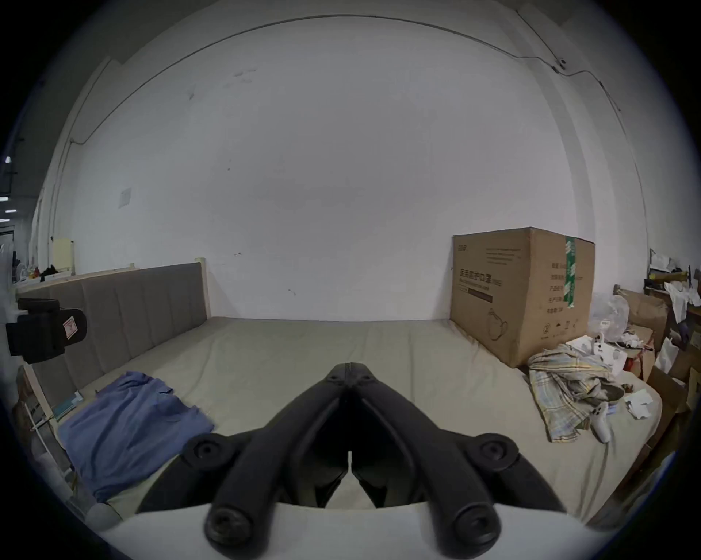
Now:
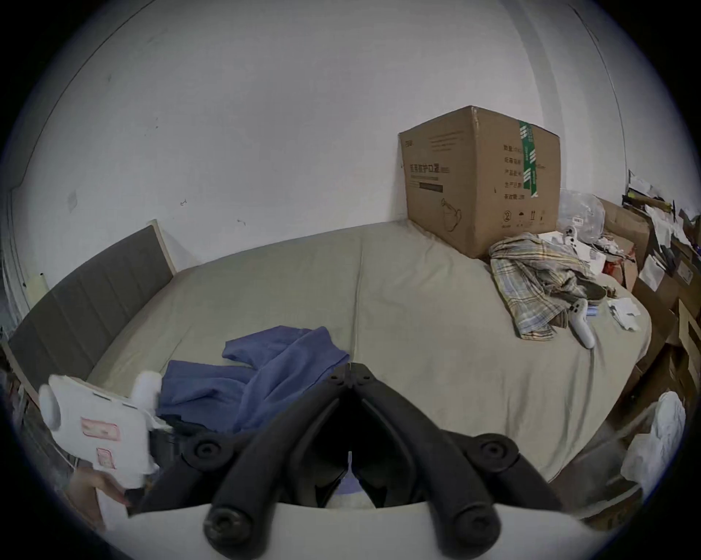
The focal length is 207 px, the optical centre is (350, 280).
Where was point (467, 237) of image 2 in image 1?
[510, 348]
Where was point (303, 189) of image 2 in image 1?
[358, 276]
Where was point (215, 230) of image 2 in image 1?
[262, 291]
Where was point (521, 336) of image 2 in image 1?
[552, 440]
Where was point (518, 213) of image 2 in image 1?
[556, 324]
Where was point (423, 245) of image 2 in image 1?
[468, 351]
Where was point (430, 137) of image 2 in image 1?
[486, 247]
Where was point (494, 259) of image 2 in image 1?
[533, 371]
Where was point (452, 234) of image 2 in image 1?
[495, 343]
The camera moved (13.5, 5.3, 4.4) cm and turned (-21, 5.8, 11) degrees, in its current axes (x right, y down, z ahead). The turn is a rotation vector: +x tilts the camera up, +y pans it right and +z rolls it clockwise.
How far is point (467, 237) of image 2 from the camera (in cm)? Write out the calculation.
In image 1: (510, 348)
Lens distortion: too large to triangulate
Depth: about 62.7 cm
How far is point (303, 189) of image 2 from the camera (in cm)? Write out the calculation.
In image 1: (358, 276)
Lens distortion: too large to triangulate
Depth: about 99.4 cm
